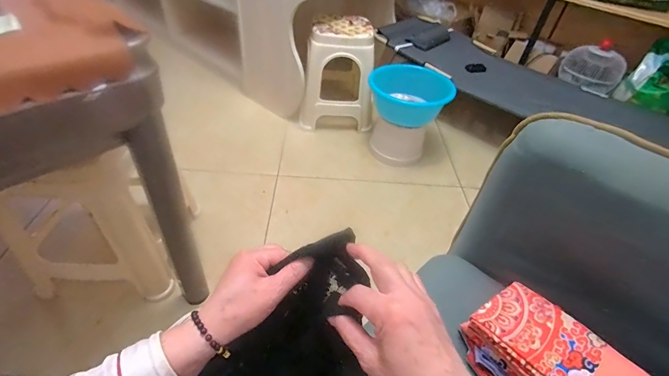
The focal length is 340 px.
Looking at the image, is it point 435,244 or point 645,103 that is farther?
point 645,103

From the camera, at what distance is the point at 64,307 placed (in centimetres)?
97.2

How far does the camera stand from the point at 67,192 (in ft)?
2.45

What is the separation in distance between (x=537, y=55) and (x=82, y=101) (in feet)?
6.90

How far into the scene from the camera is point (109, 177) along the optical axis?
2.620 feet

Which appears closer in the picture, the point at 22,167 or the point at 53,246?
the point at 22,167

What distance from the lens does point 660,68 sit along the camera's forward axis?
1522 millimetres

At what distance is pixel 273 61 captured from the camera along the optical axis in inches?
64.65

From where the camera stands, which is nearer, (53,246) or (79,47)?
(79,47)

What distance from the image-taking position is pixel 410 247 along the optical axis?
45.98 inches

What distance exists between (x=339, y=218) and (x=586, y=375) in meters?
0.89

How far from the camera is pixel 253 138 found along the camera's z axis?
60.51 inches

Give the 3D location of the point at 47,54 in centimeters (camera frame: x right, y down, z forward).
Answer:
(-37.5, -17.5, 43.8)

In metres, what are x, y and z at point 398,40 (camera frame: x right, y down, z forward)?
(0.330, -0.768, 1.740)

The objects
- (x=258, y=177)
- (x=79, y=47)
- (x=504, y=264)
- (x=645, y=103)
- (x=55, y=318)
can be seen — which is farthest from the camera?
(x=645, y=103)

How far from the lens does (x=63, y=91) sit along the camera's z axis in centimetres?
45.5

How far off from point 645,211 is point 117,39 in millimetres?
780

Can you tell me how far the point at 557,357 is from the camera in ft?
1.58

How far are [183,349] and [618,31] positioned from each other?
225.3 centimetres

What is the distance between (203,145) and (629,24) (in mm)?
2105

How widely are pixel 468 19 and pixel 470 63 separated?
0.47m

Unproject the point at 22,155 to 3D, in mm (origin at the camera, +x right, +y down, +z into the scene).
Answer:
(-444, -47, 477)

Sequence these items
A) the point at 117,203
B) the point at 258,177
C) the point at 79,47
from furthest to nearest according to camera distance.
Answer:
the point at 258,177
the point at 117,203
the point at 79,47
